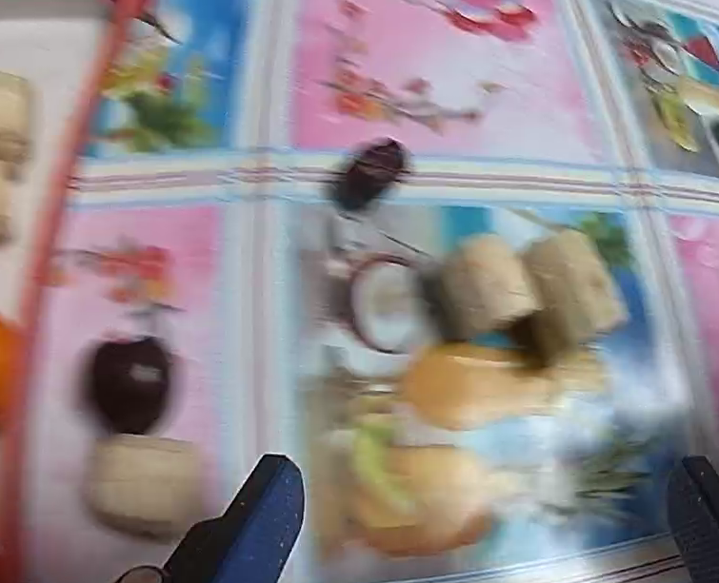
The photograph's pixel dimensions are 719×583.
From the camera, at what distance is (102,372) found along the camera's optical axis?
14.6 centimetres

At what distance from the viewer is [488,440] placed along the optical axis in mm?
169

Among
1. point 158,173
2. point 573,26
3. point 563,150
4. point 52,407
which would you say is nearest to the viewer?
point 52,407

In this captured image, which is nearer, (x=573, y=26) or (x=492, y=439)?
(x=492, y=439)

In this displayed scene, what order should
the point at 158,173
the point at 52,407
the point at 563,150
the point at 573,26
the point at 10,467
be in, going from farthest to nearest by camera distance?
the point at 573,26
the point at 563,150
the point at 158,173
the point at 52,407
the point at 10,467

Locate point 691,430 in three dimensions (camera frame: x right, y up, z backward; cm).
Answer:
(11.3, -4.9, -17.5)

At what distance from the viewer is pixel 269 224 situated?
191 millimetres

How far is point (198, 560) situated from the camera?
0.276 feet

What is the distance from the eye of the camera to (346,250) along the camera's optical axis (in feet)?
0.62

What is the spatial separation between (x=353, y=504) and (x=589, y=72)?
207 mm

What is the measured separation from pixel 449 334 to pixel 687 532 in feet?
0.34

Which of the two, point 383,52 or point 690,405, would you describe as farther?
point 383,52

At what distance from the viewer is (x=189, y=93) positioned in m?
0.21

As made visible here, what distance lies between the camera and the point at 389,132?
211 millimetres

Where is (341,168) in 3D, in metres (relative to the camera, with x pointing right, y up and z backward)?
(-0.007, 0.043, -0.202)

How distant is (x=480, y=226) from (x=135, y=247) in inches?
4.61

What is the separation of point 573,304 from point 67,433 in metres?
0.16

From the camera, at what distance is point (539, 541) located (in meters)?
0.16

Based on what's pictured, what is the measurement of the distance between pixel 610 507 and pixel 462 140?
0.463 ft

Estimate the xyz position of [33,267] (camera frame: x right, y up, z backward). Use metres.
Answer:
(-0.093, 0.007, -0.148)

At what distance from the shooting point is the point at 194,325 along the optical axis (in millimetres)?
175

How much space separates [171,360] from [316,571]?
0.228ft

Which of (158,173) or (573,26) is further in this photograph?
(573,26)
